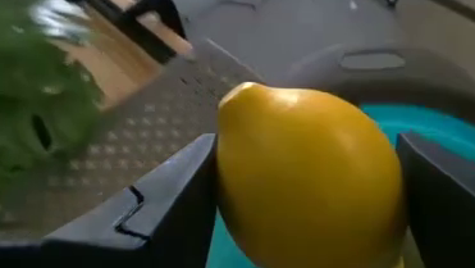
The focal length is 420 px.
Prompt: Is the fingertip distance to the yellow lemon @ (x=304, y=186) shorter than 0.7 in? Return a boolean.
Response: False

